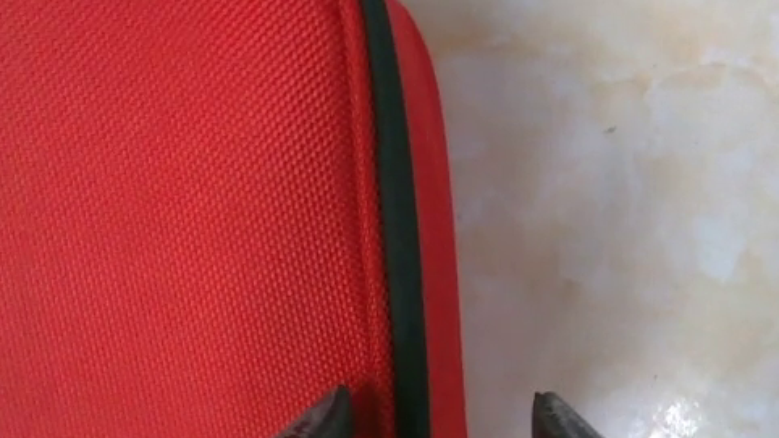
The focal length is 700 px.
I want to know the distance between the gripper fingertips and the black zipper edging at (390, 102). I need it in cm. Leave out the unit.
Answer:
6.3
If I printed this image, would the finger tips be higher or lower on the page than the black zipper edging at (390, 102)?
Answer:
lower
